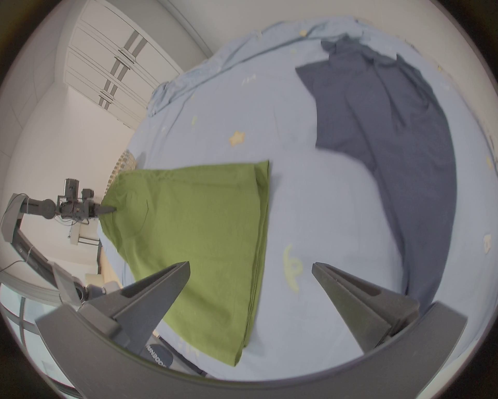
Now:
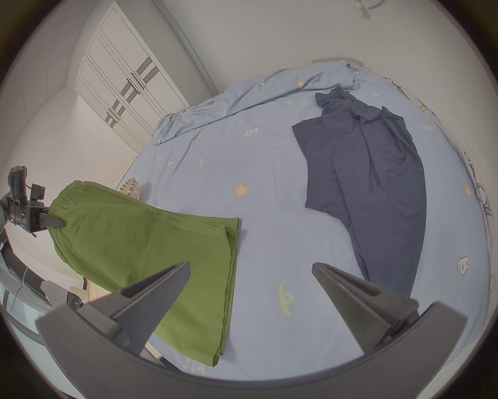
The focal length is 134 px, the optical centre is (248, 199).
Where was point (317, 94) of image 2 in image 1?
[322, 42]
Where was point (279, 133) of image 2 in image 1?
[280, 77]
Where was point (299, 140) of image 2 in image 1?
[304, 80]
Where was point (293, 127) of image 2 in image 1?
[297, 69]
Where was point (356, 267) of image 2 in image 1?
[386, 227]
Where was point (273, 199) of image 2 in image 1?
[274, 142]
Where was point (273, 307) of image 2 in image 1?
[276, 278]
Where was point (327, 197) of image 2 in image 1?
[344, 135]
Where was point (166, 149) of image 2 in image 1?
[160, 116]
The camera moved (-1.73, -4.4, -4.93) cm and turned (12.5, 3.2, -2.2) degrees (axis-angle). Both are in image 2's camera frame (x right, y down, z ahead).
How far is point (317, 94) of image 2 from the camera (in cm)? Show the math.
In image 1: (322, 42)
Lens distortion: too large to triangulate
Depth by eye ~ 41.2 cm
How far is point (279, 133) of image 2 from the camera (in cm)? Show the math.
In image 1: (280, 77)
Lens distortion: too large to triangulate
Depth by eye ~ 37.6 cm
